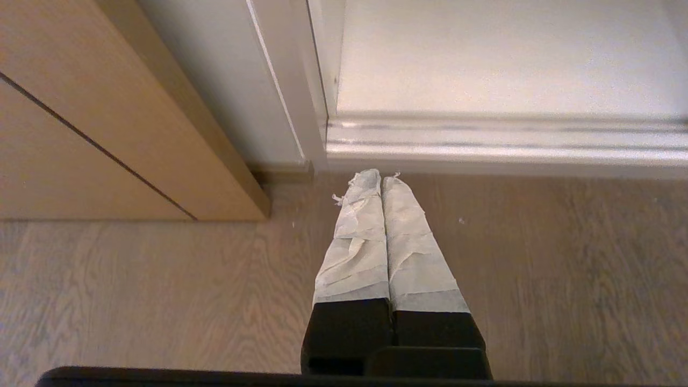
(1) Checking: how far is point (497, 140) from my camera right now?
A. 13 in
B. 29 in
C. 6 in
D. 3 in
Solution: B
(2) Give the 3D distance separating point (302, 120) and point (110, 121).
A. 12 in
B. 19 in
Solution: A
(3) Between point (431, 67) and point (134, 252), what's the distance?
A. 31 in
B. 3 in
C. 15 in
D. 7 in
Solution: A
(4) Give me the range from the camera to point (134, 252).
A. 29 in
B. 60 in
Solution: A
